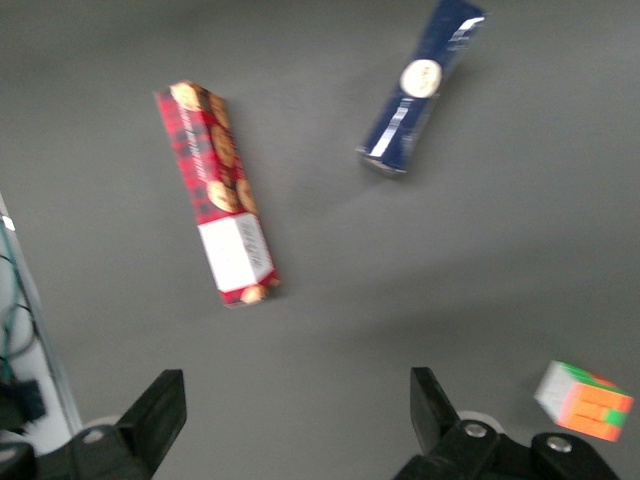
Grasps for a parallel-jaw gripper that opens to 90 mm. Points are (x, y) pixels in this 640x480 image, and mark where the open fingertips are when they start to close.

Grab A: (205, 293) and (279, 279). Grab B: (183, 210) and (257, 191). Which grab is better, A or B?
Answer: B

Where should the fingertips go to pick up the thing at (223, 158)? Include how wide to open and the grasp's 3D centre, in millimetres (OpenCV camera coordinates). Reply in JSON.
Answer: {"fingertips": [[183, 206], [253, 181]], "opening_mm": 87, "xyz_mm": [-119, -58, 440]}

